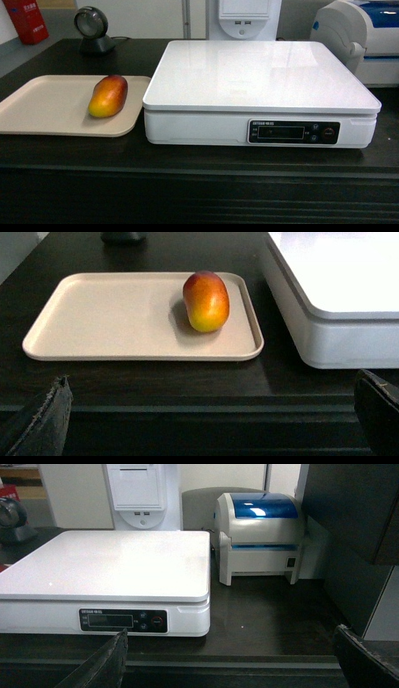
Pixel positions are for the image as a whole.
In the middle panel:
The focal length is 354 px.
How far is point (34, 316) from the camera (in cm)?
51.6
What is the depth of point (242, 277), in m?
0.606
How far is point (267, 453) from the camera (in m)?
0.406
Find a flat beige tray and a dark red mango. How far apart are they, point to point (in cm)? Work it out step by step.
Flat beige tray: pixel (118, 323), depth ≈ 49.3 cm
Dark red mango: pixel (205, 302), depth ≈ 45.1 cm
Gap in the image plane ≈ 12.2 cm
Depth gap = 49.3 - 45.1 = 4.2 cm
Straight-line distance = √(gap in the image plane² + depth gap²) = √(12.2² + 4.2²) = 12.9 cm
